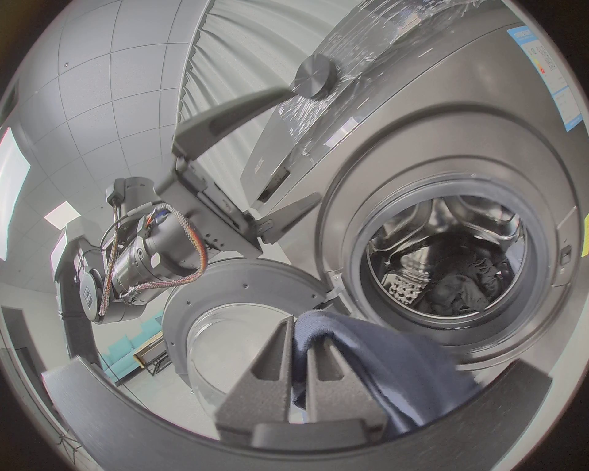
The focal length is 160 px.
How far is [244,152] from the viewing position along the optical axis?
1073 millimetres

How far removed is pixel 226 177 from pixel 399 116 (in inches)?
60.51

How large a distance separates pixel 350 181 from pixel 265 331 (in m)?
0.30

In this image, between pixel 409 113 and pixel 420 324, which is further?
pixel 420 324

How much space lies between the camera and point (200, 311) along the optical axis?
0.895 feet

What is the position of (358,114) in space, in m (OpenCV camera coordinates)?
(0.071, -0.135, 0.144)

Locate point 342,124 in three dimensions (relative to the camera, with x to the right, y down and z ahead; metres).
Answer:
(0.058, -0.132, 0.162)

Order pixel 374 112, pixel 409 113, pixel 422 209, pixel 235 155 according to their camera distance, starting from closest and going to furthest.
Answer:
pixel 409 113 < pixel 374 112 < pixel 422 209 < pixel 235 155

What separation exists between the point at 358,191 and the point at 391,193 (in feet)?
0.15

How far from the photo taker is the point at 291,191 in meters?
0.27

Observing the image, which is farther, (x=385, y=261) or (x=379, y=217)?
(x=385, y=261)

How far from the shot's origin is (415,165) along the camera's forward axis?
14.2 cm

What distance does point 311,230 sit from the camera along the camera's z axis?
29.2cm

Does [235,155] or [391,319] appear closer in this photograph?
[391,319]

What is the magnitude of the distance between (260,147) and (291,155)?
89mm

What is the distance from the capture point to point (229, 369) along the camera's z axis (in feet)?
0.90

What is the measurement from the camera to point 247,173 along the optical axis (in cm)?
34.0

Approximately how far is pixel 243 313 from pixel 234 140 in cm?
125.5

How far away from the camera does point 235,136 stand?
3.492ft

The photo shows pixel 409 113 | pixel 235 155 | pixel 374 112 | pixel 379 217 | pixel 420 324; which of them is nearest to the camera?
pixel 409 113

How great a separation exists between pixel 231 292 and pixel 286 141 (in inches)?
11.07

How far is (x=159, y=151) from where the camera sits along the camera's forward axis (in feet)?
6.56

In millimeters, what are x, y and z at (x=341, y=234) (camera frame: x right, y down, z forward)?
(79, 0, 260)
